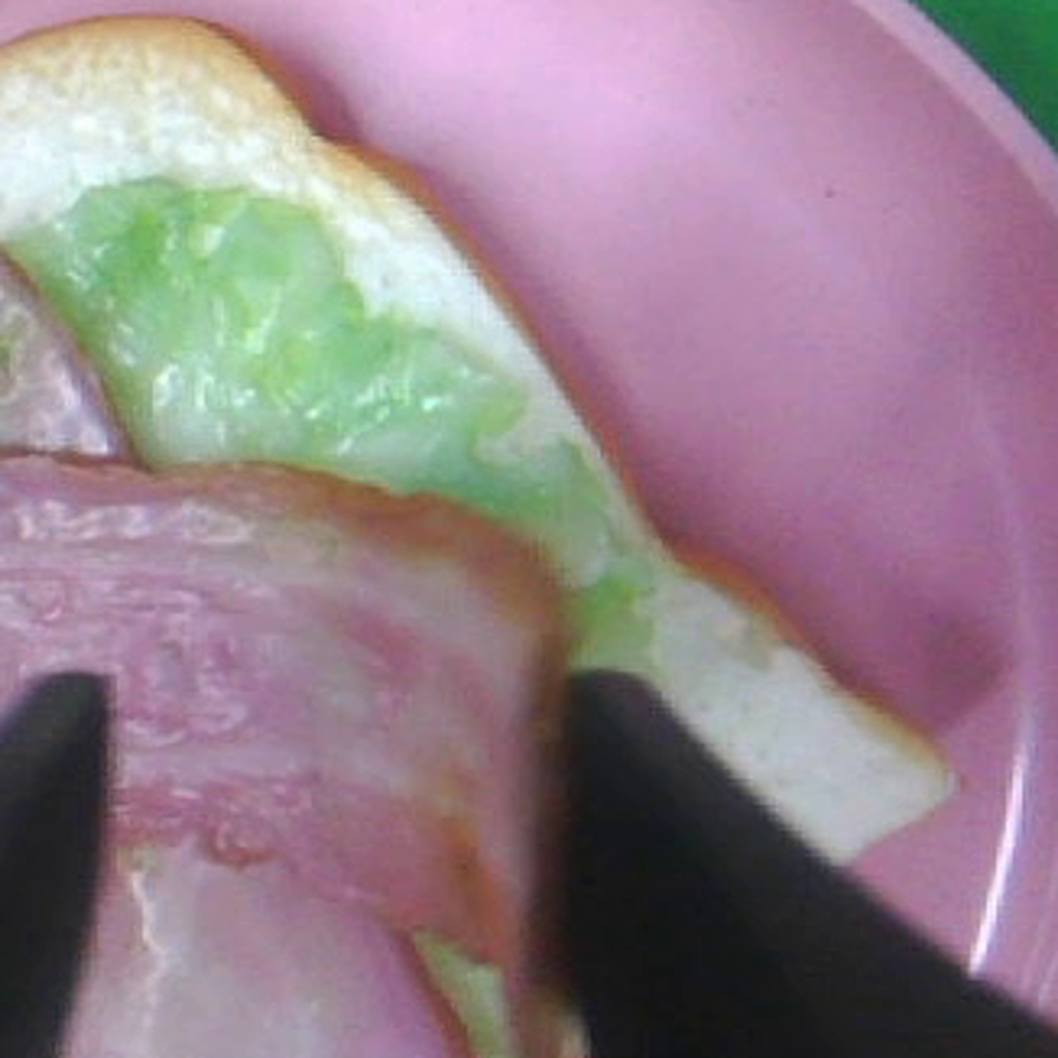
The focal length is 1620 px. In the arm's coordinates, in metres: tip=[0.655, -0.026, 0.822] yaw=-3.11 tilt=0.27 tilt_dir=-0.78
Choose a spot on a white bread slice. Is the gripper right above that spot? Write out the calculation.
White bread slice: pixel (47, 95)
Where the gripper would land: (403, 637)
Offset right in the image ≈ -0.044 m
Offset up in the image ≈ 0.050 m
Image right, in the arm's axes = (cos(yaw), sin(yaw)) = (cos(-3.11), sin(-3.11)) = (-1.000, -0.032)
Image up, in the arm's axes = (-sin(yaw), cos(yaw)) = (0.032, -1.000)
Move = offset right × image right + offset up × image up = -0.044 × (-1.000, -0.032) + 0.050 × (0.032, -1.000) = (0.046, -0.049) m
New position = tip + move = (0.655, -0.026) + (0.046, -0.049) = (0.701, -0.075) m
Length of the move = √(0.046² + (-0.049)²) = 0.067 m
Lined up (within 0.02 m)? 0.067 ≥ 0.02, so no
